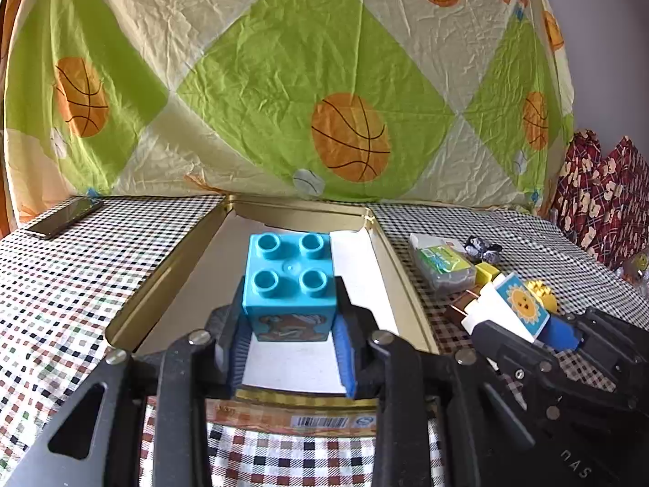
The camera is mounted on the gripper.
If the phone were picked up and set down at the blue brick at pixel x=289, y=290, it would have traveled across the image to the right.
the depth move for the blue brick at pixel x=289, y=290 to reach the phone, relative to the camera, is farther
